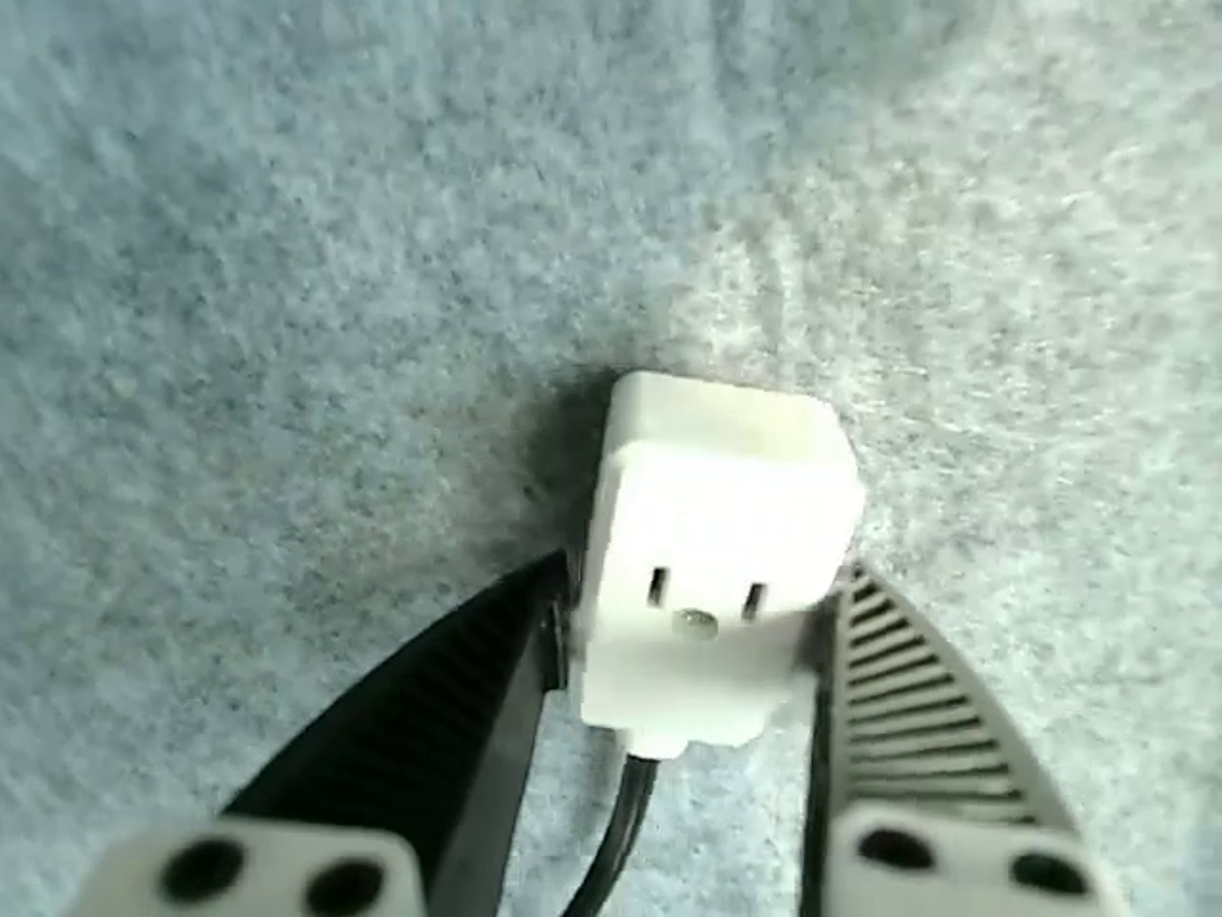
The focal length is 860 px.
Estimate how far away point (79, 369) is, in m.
0.114
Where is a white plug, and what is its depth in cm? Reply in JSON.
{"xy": [732, 497], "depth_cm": 9.8}
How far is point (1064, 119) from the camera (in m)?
0.098
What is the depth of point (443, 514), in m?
0.123
